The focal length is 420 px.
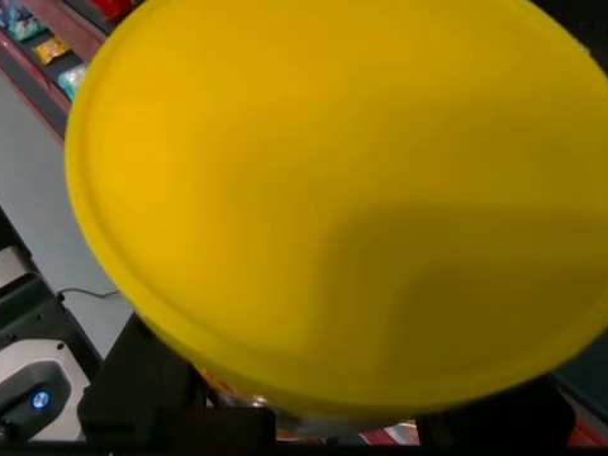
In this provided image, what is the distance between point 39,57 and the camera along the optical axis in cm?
109.5

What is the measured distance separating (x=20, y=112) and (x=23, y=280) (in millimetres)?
1591

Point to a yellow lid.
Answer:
(356,189)

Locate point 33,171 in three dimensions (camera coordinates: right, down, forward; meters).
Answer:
(-1.025, -0.213, 1.485)

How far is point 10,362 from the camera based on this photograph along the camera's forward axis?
395 mm

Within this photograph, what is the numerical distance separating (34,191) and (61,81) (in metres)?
0.606

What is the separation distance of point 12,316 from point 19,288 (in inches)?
1.22

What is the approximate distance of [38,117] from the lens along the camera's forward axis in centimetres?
162.6

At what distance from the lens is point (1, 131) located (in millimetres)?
1595

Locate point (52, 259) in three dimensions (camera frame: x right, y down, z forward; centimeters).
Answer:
(-82.8, 10.3, 129.5)

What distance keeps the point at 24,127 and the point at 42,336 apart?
1560 mm

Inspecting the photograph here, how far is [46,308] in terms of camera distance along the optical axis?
1.448 ft

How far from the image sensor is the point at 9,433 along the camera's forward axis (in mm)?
368

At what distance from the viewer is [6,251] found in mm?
458

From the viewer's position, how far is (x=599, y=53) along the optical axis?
1.250 feet
